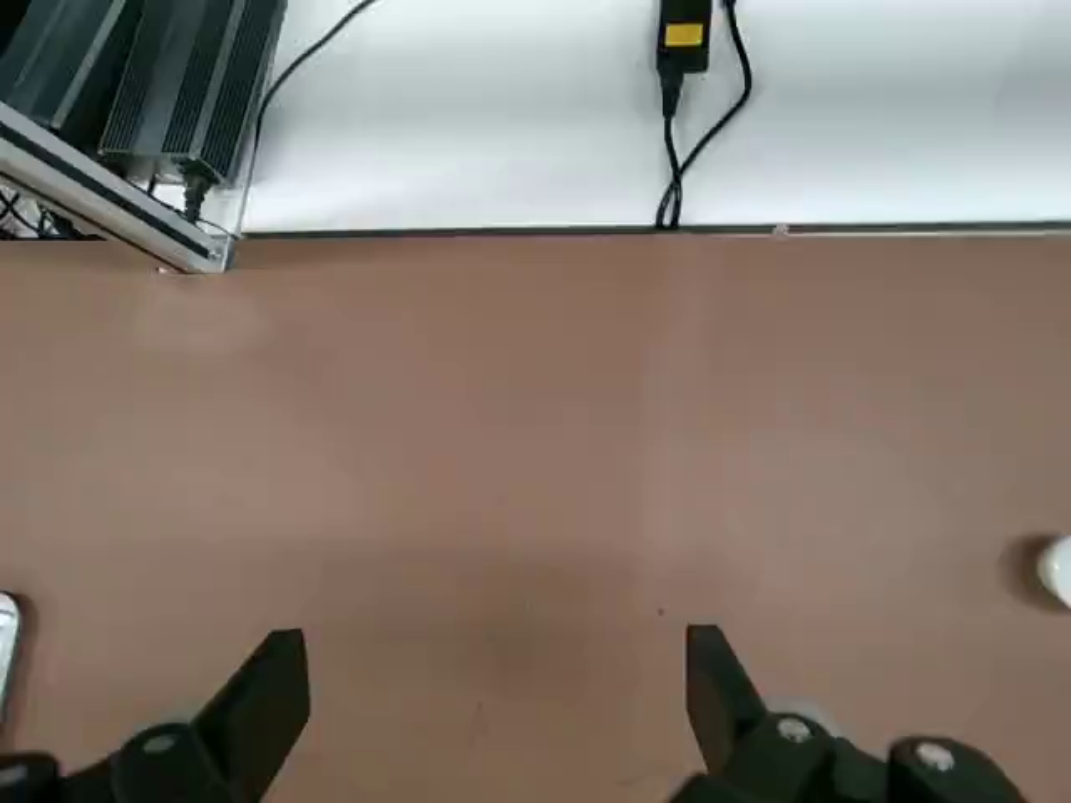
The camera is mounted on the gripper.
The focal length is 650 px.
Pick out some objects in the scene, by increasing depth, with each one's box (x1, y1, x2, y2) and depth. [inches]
silver metal object: [0, 102, 233, 273], 18.4 in
black power adapter: [654, 0, 753, 229], 21.5 in

